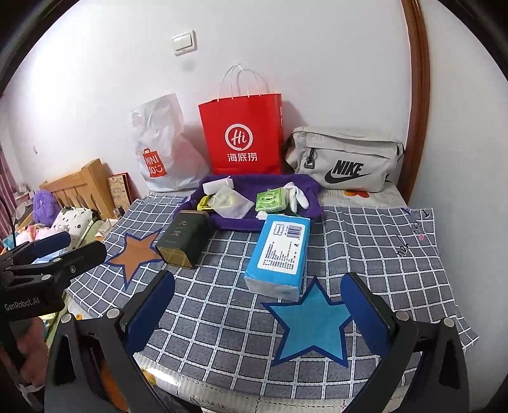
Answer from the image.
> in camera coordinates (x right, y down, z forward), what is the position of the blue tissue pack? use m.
(0.028, 0.081, 0.303)
